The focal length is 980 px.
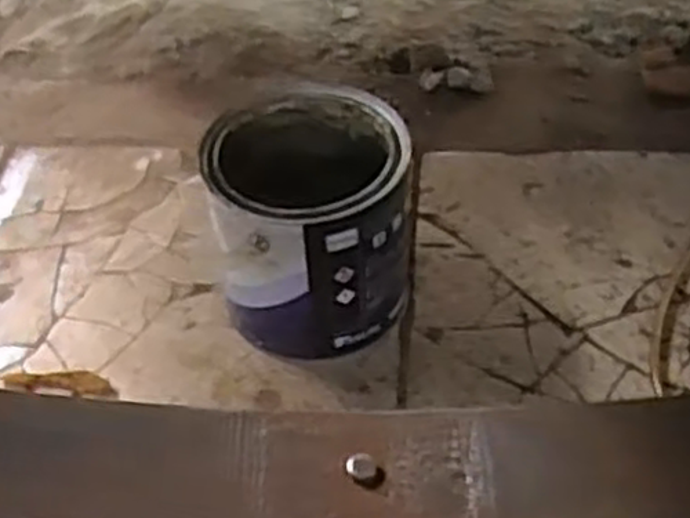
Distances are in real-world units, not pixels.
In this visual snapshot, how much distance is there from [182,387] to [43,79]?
16.21 inches

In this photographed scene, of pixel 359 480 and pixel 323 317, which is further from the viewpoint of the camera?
pixel 323 317

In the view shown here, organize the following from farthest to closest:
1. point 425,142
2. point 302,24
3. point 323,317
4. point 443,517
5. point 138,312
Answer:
point 302,24, point 425,142, point 138,312, point 323,317, point 443,517

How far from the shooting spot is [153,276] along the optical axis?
816mm

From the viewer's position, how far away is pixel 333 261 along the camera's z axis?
2.215 feet

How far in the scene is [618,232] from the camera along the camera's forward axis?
32.26 inches

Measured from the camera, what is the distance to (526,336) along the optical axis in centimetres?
75.7

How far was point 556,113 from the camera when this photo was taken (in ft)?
3.006

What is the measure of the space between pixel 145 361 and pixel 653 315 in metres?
0.391

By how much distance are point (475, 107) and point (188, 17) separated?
314mm

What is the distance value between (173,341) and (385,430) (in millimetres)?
371

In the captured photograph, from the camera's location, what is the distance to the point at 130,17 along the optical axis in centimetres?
101.9

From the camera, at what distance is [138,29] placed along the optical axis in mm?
1010

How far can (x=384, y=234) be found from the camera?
685mm

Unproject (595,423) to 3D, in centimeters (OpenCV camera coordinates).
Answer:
(10.6, 7.0, 41.9)

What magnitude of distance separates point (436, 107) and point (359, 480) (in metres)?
0.582

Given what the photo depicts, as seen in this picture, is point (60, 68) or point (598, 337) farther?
point (60, 68)

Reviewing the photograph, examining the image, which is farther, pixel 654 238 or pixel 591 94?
pixel 591 94

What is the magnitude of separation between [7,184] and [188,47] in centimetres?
23.1

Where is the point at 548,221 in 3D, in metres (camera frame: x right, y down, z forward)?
(0.169, -0.031, 0.832)

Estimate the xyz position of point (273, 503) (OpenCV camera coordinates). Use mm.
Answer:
(-29, 101, 400)

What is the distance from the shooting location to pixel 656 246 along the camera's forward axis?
80.5cm

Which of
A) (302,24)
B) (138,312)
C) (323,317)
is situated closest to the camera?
(323,317)
